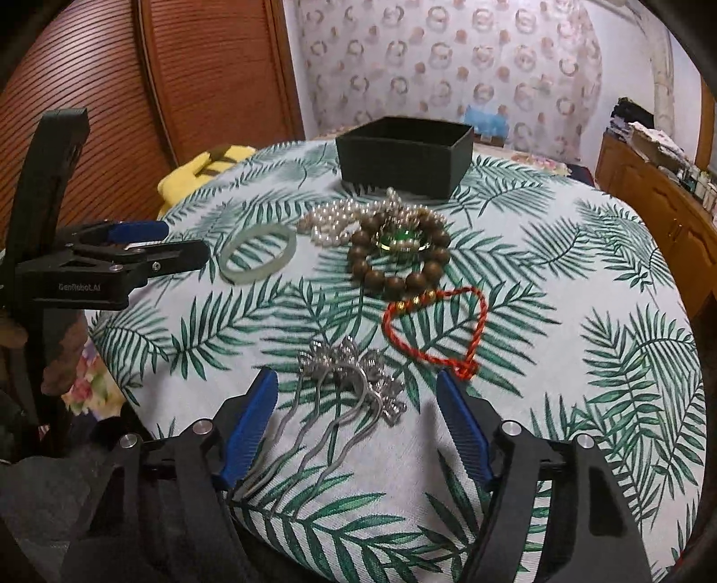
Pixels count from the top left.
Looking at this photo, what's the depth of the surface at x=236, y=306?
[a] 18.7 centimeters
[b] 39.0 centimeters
a

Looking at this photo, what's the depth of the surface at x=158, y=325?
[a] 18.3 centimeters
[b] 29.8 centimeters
a

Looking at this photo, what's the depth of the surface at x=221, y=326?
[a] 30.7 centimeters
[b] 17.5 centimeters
b

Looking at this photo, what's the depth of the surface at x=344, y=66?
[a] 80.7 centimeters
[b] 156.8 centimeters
b

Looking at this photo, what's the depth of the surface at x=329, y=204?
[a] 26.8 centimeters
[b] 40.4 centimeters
a

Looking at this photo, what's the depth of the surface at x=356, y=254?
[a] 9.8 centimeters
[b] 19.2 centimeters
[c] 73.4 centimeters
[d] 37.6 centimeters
b

